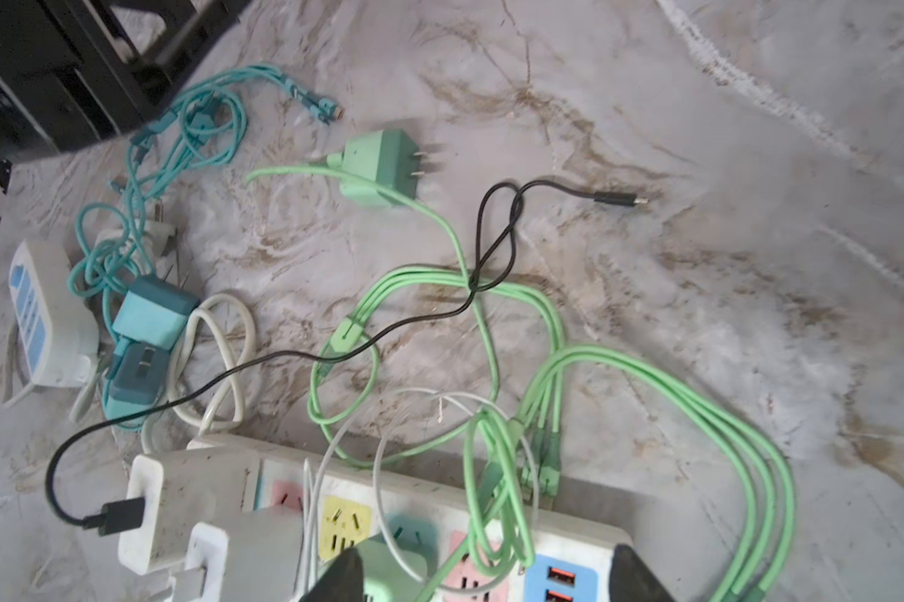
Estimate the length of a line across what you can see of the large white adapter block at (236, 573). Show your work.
Real size ≈ 5.9 cm
Endpoints: (185, 564), (295, 585)
Apparent size = √((295 - 185)² + (585 - 564)²) = 112 px
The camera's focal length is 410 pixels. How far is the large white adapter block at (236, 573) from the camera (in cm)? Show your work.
Distance = focal length × real size / apparent size = 410 × 5.9 / 112 = 21.6 cm
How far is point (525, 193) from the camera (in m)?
0.259
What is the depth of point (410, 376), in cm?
27.2
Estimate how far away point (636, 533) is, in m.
0.214
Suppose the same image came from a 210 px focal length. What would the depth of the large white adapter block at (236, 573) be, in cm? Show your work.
Distance = focal length × real size / apparent size = 210 × 5.9 / 112 = 11.1 cm
